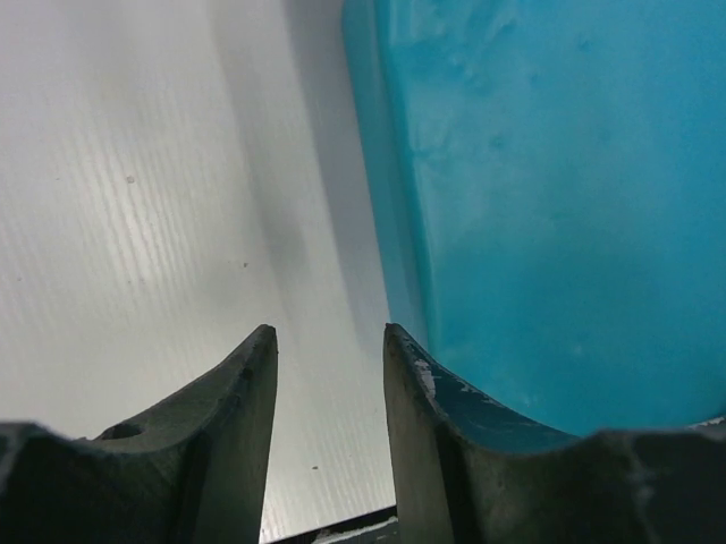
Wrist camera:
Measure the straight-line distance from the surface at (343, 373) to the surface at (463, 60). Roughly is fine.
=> 14 centimetres
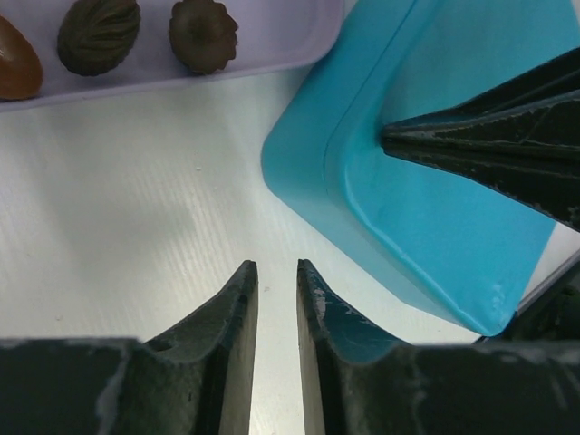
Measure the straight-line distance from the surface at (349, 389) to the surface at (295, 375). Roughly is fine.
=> 21 centimetres
